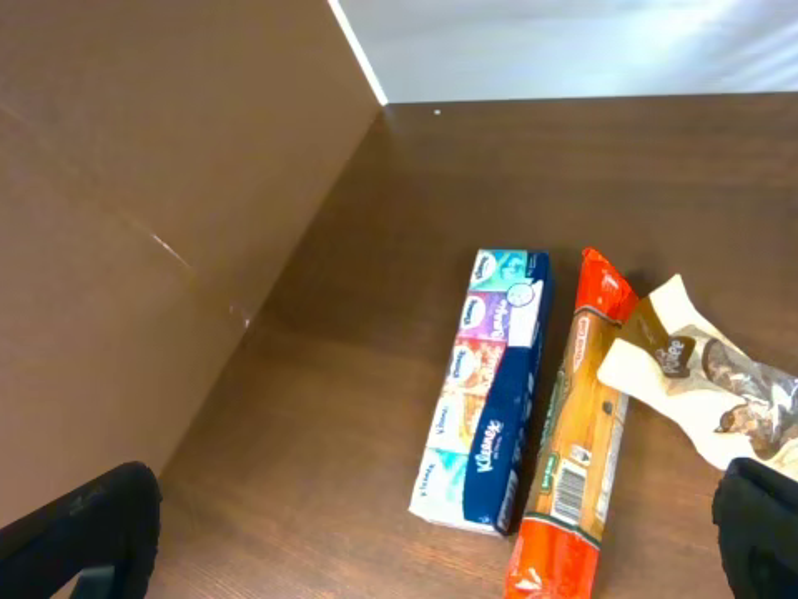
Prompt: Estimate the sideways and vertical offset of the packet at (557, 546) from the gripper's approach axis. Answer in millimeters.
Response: 72 millimeters right and 252 millimeters down

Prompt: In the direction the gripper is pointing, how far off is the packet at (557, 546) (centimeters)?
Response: ~19.4 centimeters

